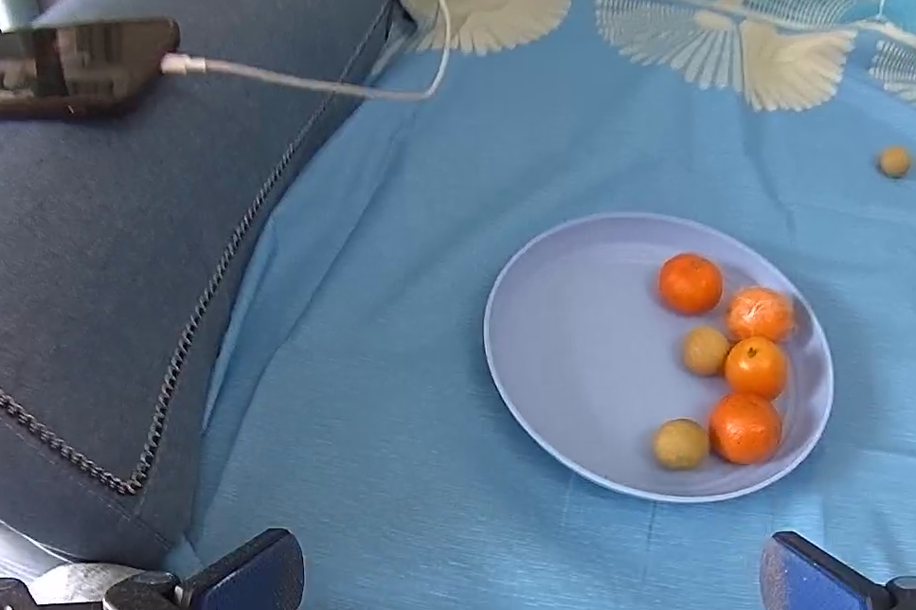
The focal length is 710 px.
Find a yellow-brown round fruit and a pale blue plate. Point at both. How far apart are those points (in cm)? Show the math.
Yellow-brown round fruit: pixel (679, 445), depth: about 35.0 cm
Pale blue plate: pixel (580, 338), depth: about 40.0 cm
Difference across the image: about 7.3 cm
Depth difference = 40.0 - 35.0 = 5.0 cm
Straight-line distance = sqrt(difference across the image^2 + depth difference^2) = sqrt(7.3^2 + 5.0^2) = 8.8 cm
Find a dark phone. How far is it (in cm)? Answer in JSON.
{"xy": [63, 69], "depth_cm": 27.3}
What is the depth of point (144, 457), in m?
0.291
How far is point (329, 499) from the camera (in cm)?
33.9
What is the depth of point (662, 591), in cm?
32.3
